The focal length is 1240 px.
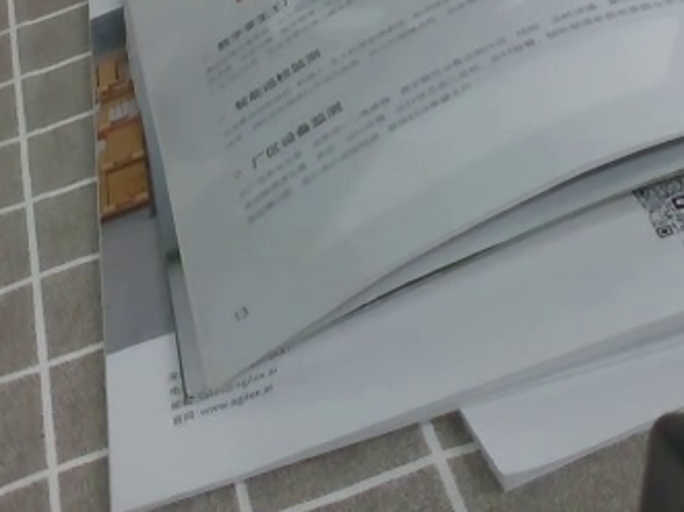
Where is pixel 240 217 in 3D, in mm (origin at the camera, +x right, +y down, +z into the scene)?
(-29, -11, 352)

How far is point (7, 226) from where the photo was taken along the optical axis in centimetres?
39.8

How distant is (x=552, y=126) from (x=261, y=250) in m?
0.084

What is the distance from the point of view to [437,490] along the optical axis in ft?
0.934

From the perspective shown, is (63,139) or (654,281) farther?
(63,139)

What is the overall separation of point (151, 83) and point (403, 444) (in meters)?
0.183

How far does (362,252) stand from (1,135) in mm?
172

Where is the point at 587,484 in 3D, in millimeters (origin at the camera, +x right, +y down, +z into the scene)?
(52, 49, 276)

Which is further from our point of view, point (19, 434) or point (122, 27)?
point (122, 27)

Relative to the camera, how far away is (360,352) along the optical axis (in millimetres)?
315

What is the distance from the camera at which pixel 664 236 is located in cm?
31.2

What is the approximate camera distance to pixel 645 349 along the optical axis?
29.5 cm

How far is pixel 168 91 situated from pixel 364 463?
17.0cm

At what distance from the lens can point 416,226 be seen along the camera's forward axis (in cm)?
32.1

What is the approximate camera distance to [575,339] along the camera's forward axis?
300mm

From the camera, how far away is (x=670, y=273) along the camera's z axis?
0.305m

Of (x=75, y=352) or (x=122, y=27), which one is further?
(x=122, y=27)

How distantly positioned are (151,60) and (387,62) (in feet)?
0.358

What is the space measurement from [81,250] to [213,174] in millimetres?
48

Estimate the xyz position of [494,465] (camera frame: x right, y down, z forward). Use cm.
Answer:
(3.4, 4.6, 28.4)

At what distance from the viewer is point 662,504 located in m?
0.109
